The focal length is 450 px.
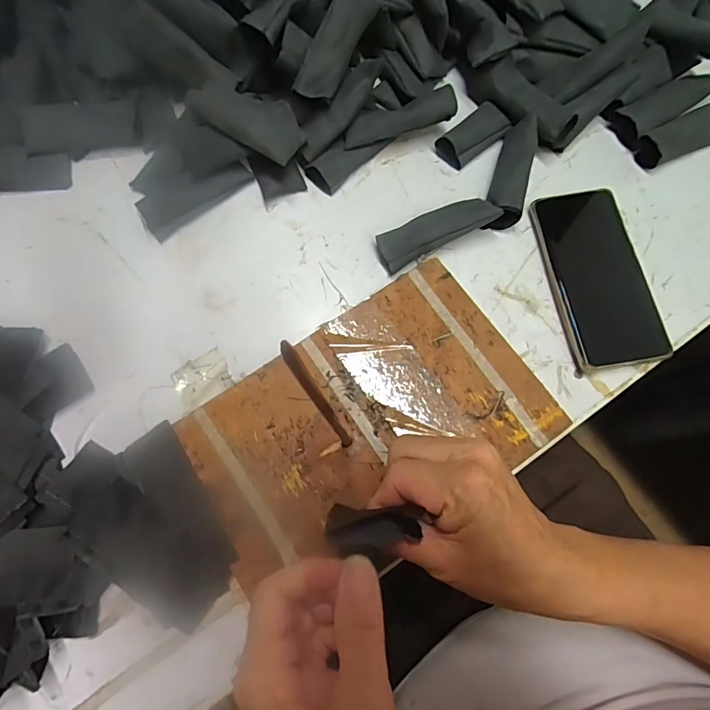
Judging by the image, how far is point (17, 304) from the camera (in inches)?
15.45

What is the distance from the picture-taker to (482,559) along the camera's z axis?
209mm

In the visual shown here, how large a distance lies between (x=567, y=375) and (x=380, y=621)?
10.47 inches

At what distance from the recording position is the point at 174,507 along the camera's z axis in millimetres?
337

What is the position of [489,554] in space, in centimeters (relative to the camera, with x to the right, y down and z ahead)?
(6.2, 9.2, 20.7)

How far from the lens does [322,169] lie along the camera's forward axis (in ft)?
1.32

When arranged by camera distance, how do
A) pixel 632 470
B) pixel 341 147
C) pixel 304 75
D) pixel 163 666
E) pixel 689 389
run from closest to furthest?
1. pixel 163 666
2. pixel 304 75
3. pixel 341 147
4. pixel 689 389
5. pixel 632 470

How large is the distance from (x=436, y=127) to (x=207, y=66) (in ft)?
0.71

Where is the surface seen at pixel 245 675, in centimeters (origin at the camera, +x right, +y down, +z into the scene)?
(-4.5, 13.1, 18.3)

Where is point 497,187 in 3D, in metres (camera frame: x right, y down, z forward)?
(0.127, -0.150, 0.401)

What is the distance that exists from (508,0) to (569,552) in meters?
0.45

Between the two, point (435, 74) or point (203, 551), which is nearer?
point (203, 551)

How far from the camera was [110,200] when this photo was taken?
0.42m

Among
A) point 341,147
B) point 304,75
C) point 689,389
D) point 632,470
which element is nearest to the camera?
point 304,75

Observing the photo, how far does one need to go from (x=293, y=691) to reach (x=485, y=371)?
0.25 m

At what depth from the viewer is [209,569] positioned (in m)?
0.32

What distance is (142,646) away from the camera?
1.048ft

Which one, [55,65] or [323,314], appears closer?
[323,314]

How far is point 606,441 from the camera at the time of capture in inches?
35.79

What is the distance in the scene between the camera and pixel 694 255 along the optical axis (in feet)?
1.29

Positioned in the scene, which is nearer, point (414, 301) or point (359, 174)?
point (414, 301)

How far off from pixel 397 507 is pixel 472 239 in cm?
27.1

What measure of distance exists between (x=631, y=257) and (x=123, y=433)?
0.45m
